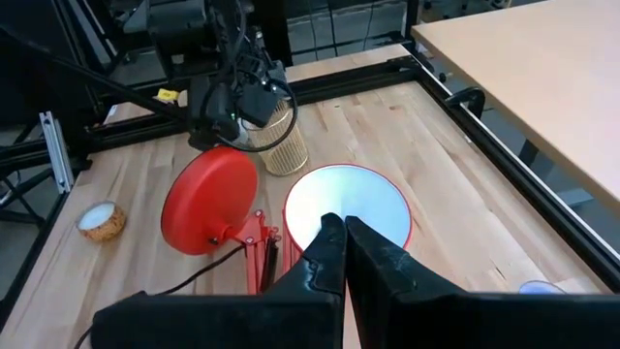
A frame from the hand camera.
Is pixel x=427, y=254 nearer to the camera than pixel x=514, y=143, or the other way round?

pixel x=427, y=254

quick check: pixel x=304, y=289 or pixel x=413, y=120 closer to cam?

pixel x=304, y=289

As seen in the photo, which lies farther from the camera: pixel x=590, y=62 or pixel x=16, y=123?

pixel x=16, y=123

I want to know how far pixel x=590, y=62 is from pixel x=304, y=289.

94 centimeters

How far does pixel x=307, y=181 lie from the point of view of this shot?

32 centimeters

